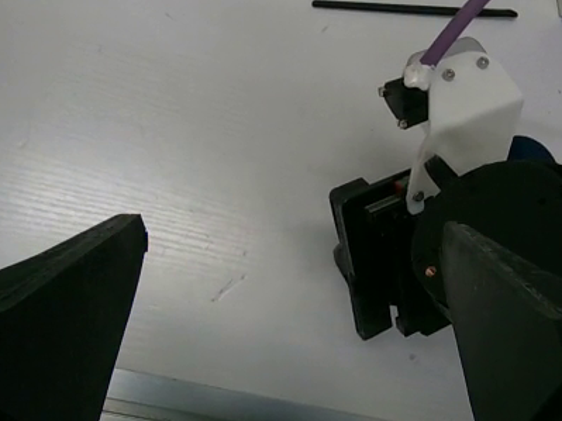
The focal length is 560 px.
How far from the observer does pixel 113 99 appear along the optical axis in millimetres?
389

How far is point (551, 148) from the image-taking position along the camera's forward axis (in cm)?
43.6

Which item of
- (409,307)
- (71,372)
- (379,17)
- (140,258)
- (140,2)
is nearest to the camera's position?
(71,372)

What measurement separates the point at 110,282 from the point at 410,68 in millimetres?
177

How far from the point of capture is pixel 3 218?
369 millimetres

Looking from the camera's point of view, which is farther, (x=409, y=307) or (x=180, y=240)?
(x=180, y=240)

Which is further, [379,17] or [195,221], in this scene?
[379,17]

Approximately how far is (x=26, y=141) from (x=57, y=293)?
1.010ft

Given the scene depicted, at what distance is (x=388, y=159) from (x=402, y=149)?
0.55 inches

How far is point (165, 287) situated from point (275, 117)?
0.142m

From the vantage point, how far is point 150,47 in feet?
1.305

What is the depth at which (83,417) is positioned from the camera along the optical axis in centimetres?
12.0

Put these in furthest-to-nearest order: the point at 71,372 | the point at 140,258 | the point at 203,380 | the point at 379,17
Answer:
the point at 379,17
the point at 203,380
the point at 140,258
the point at 71,372

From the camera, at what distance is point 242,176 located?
0.395 meters

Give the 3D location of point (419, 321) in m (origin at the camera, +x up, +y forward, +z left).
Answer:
(-0.062, 0.310, -0.077)

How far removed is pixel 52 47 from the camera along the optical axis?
388 millimetres

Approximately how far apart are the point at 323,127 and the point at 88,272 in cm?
30.8

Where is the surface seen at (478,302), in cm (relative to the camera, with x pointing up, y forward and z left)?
(-1.9, 11.7, -4.2)

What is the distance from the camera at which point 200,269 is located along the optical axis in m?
0.383

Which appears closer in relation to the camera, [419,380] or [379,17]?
[419,380]

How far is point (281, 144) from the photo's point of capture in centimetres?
40.2

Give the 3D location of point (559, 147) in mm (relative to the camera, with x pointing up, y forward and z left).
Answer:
(52, 436, -228)

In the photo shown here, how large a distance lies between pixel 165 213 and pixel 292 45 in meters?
0.157
